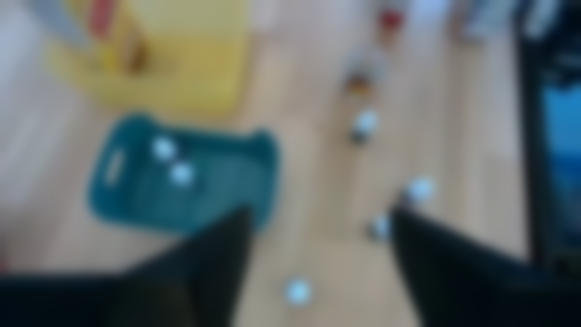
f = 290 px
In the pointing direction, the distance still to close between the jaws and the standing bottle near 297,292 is 0.093 meters.
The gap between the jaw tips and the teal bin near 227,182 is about 0.217 meters.
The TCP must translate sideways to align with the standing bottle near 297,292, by 0.007 meters to the left.
